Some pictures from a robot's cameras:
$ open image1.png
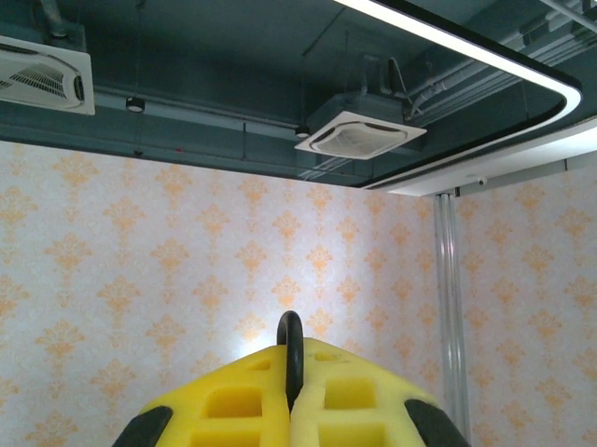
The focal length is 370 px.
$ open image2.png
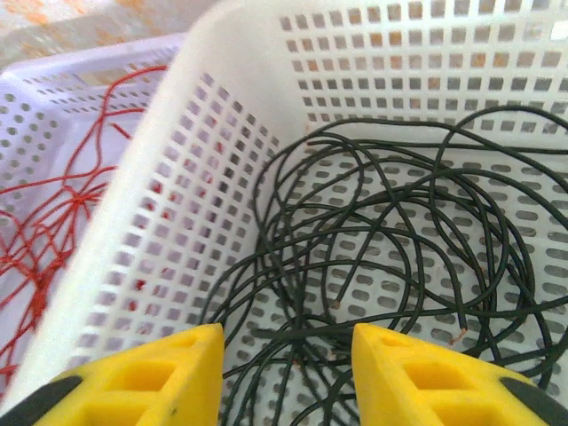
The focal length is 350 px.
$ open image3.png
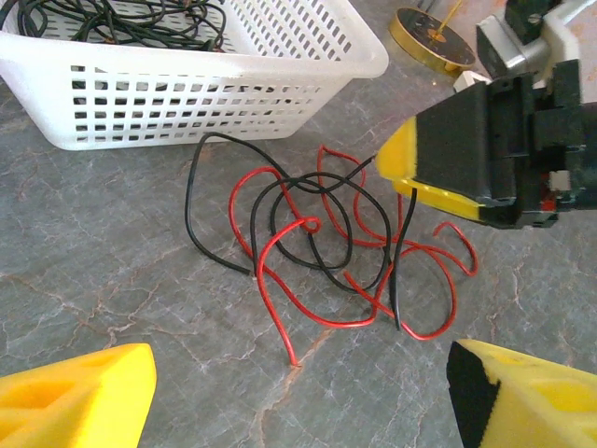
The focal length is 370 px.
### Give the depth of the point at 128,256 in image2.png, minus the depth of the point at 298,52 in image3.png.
-152 millimetres

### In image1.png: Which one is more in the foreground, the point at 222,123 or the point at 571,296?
the point at 571,296

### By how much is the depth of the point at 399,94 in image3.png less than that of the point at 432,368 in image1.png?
350 millimetres

